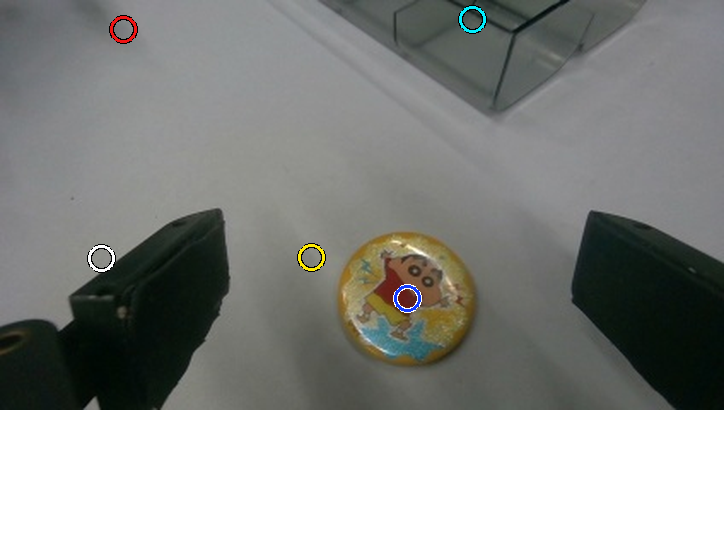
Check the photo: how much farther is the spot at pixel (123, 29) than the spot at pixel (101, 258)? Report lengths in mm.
84 mm.
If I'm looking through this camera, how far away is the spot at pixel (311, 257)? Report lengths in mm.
136 mm.
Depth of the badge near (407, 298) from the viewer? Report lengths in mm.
120 mm.
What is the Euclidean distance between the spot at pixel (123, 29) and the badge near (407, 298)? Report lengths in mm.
236 mm.
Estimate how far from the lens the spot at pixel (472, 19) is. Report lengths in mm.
136 mm.
